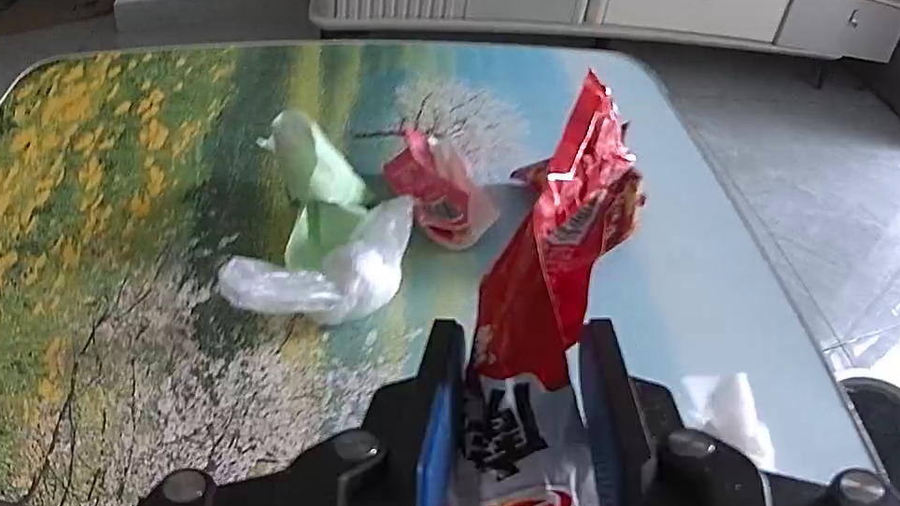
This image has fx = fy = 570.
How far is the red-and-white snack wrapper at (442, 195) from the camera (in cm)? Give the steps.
Real size: about 6.9 cm
Opposite edges: (405, 145), (476, 240)
Apparent size = sqrt((476 - 405)^2 + (240 - 145)^2) = 119 px
Distance from the camera = focal length * real size / apparent size = 570 * 6.9 / 119 = 33.1 cm
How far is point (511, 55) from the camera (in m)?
0.484
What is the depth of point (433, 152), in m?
0.328
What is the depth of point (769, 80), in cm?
165.0
